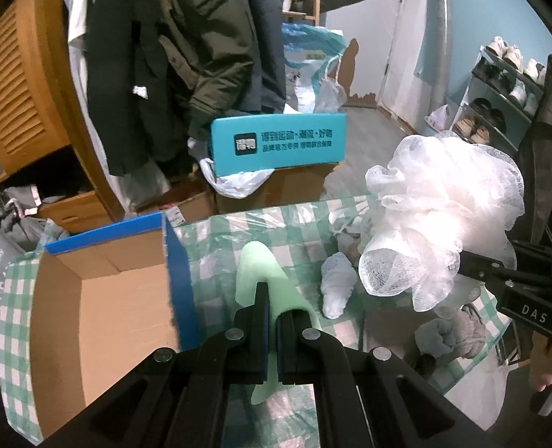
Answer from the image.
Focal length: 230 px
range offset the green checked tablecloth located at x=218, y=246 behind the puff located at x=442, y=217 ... 20.2 cm.
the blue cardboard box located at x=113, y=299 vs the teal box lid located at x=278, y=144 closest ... The blue cardboard box.
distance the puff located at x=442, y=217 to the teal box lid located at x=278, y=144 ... 44.0 cm.
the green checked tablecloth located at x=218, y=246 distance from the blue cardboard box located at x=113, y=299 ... 19.7 cm.
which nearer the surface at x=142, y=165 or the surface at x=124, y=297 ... The surface at x=124, y=297.
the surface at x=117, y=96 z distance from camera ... 36.2 cm.
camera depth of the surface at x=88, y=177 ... 56.8 cm.
